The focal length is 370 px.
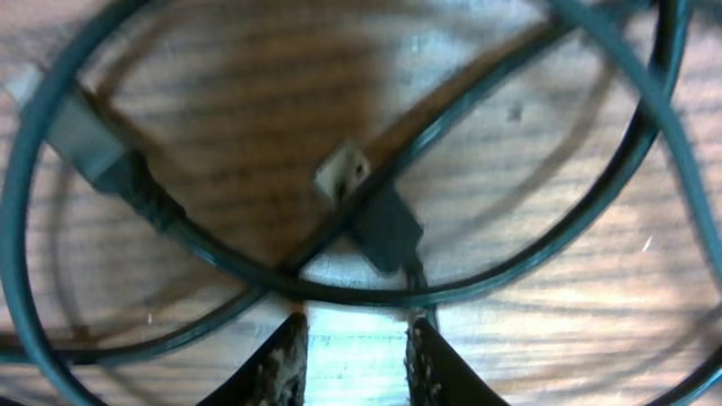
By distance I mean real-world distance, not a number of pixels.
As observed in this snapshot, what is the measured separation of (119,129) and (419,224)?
0.236 feet

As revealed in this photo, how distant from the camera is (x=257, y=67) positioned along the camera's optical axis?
77mm

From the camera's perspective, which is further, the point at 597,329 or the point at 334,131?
the point at 597,329

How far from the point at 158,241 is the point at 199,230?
0.035 ft

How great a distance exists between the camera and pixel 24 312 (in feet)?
0.300

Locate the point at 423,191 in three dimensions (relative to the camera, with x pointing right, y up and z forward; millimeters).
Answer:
(15, 3, 89)

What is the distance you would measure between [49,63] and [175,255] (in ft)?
0.158

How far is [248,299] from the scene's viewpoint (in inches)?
3.81

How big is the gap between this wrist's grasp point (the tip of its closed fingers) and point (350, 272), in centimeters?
1.6

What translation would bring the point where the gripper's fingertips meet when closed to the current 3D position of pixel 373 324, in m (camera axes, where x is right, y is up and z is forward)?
(0.004, 0.000, 0.007)

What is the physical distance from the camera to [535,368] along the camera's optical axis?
112 millimetres

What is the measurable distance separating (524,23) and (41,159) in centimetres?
11.0

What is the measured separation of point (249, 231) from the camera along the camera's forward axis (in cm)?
9.0

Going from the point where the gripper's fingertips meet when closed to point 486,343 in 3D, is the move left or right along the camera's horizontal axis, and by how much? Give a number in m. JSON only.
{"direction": "right", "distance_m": 0.038}

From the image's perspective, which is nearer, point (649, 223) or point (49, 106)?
point (49, 106)

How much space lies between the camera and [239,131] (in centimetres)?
8.1

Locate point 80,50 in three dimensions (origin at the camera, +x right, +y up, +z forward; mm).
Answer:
(-56, 31, 73)

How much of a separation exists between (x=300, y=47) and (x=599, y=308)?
0.351ft

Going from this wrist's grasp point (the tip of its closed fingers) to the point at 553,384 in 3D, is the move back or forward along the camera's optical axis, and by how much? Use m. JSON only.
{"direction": "forward", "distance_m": 0.020}

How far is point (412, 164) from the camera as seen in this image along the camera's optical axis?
0.086 m

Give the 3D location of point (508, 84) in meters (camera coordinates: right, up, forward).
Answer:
(0.033, 0.027, 0.081)

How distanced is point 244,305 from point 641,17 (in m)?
0.115

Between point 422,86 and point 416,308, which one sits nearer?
point 422,86

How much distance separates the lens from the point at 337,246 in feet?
0.305

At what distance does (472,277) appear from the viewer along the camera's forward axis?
99 millimetres
